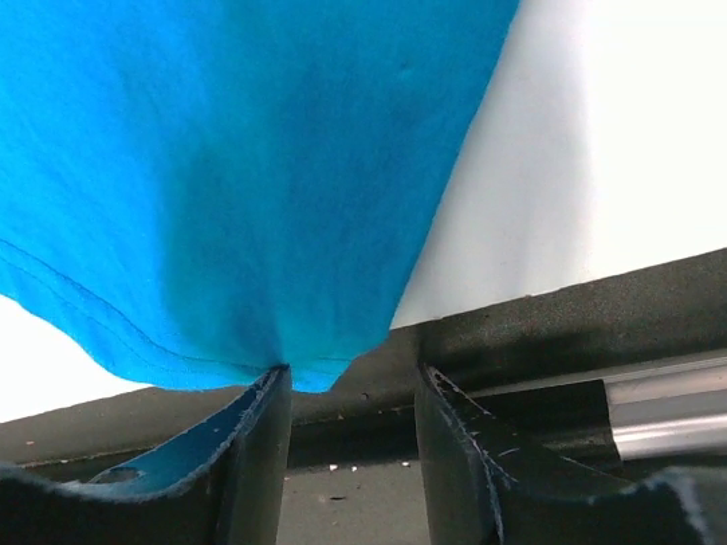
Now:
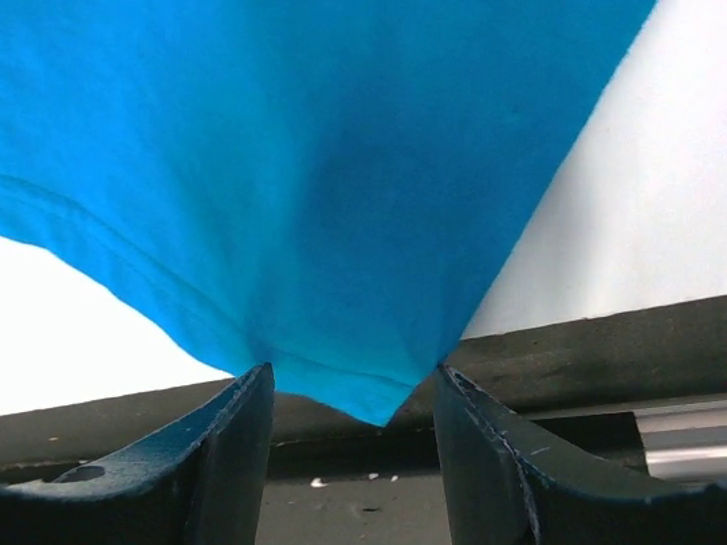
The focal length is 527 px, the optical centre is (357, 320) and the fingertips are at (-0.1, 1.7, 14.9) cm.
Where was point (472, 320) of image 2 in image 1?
[407, 305]
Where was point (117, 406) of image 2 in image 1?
[81, 411]
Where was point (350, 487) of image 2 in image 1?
[313, 479]
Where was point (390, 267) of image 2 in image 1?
[306, 258]
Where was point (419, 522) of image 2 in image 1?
[387, 508]
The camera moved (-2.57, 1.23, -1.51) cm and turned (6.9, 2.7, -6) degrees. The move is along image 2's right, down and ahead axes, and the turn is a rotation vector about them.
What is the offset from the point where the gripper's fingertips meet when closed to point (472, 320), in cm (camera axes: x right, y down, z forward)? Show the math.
In image 1: (407, 305)
Lens distortion: small
With the camera's turn undone = (407, 305) rotated by (-6.9, -2.7, 6) degrees = (380, 372)
Parallax in x = 380 − 472 = -92 px
Pixels from centre = 380 − 357 = 23 px
Depth = (focal length × move right − pixels from centre × move ahead) / parallax = (527 × (-2.57) − 23 × (-1.51)) / (-92) = (-1354.39 − (-34.73)) / (-92) = -1319.66 / (-92) = 14.3 cm
Right of the camera = (x − centre x) × depth / focal length = (472 − 357) × 14.3 / 527 = 3.1 cm
Down from the camera = (y − centre y) × depth / focal length = (320 − 320) × 14.3 / 527 = 0.0 cm
Offset = (right, down, depth) − fingertips = (3.1, 0.0, 14.3) − (-0.1, 1.7, 14.9) = (3.2, -1.7, -0.6) cm
Is that point where the fingertips would close? maybe
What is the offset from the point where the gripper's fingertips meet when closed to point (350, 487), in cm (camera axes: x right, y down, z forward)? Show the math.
In image 1: (313, 479)
Lens distortion: small
With the camera's turn undone = (313, 479) rotated by (-6.9, -2.7, 6) degrees = (265, 545)
Parallax in x = 265 − 350 = -85 px
Pixels from centre = 265 − 357 = -92 px
Depth = (focal length × move right − pixels from centre × move ahead) / parallax = (527 × (-2.57) − (-92) × (-1.51)) / (-85) = (-1354.39 − 138.92) / (-85) = -1493.31 / (-85) = 17.6 cm
Right of the camera = (x − centre x) × depth / focal length = (350 − 357) × 17.6 / 527 = -0.2 cm
Down from the camera = (y − centre y) × depth / focal length = (487 − 320) × 17.6 / 527 = 5.6 cm
Offset = (right, down, depth) − fingertips = (-0.2, 5.6, 17.6) − (-0.1, 1.7, 14.9) = (-0.1, 3.9, 2.7) cm
Is that point where the fingertips would close? no
